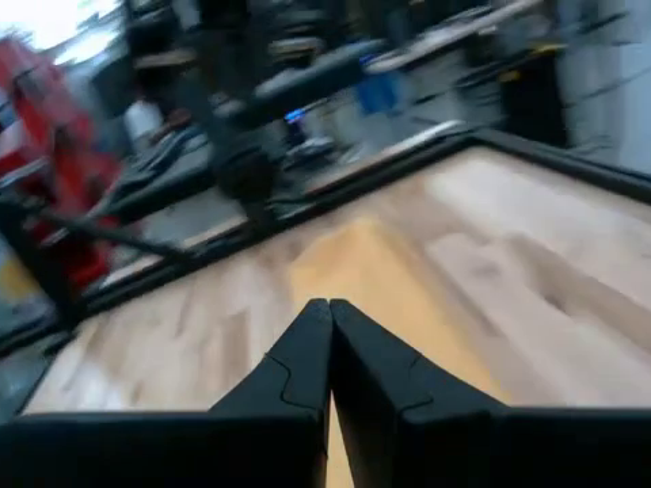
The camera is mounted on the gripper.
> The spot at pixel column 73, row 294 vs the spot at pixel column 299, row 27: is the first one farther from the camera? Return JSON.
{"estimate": true}
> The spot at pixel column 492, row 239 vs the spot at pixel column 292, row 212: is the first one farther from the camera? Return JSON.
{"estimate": false}
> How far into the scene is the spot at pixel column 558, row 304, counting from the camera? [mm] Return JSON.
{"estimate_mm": 366}
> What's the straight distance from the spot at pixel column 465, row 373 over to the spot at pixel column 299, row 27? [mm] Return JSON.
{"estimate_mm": 351}
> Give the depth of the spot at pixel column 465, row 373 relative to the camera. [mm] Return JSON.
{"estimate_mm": 335}
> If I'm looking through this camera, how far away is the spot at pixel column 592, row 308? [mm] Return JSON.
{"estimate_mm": 349}
